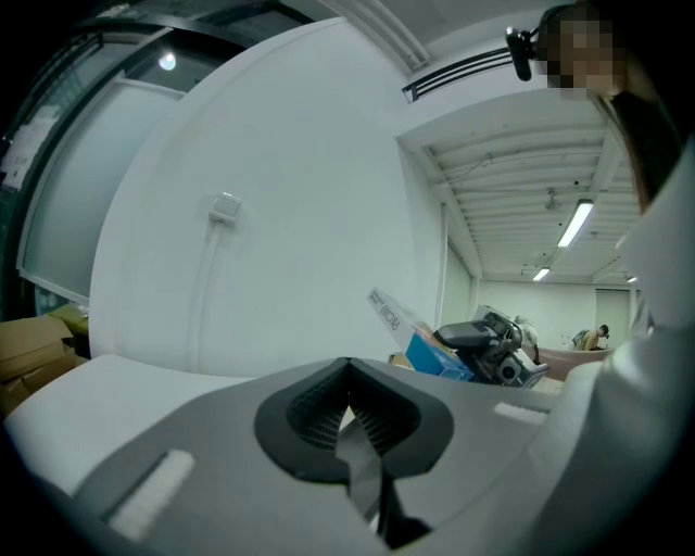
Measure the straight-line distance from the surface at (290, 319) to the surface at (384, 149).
1.286 m
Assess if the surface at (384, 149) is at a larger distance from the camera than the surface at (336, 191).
yes
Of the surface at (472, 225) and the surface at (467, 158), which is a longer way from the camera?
the surface at (472, 225)
